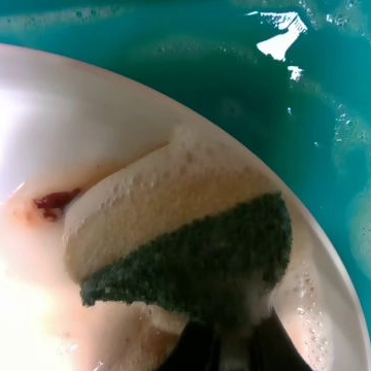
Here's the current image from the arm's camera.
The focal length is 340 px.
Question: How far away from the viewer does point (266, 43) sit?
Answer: 8.2 cm

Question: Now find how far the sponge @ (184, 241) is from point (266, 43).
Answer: 5.3 cm

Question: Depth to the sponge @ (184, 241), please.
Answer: 8.0 cm

